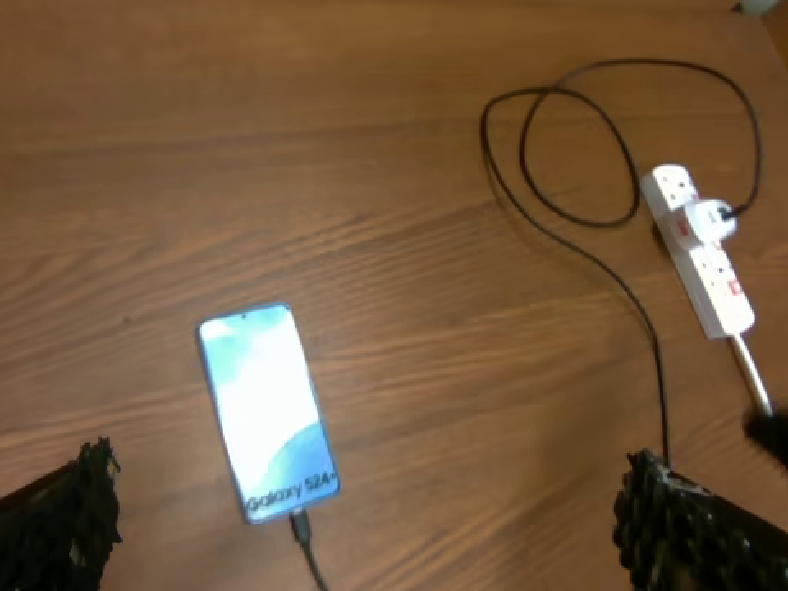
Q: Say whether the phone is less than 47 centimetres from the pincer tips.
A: Yes.
